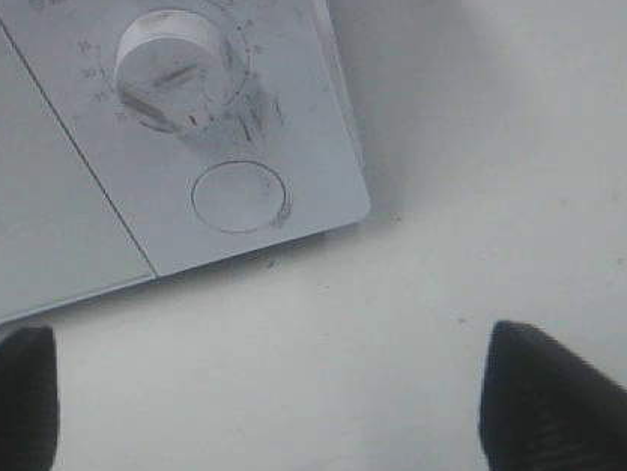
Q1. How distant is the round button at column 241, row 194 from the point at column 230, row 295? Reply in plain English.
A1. Estimated: 54 mm.

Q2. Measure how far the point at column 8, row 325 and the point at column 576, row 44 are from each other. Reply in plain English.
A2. They're about 295 mm apart.

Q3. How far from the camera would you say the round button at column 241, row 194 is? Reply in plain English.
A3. About 282 mm.

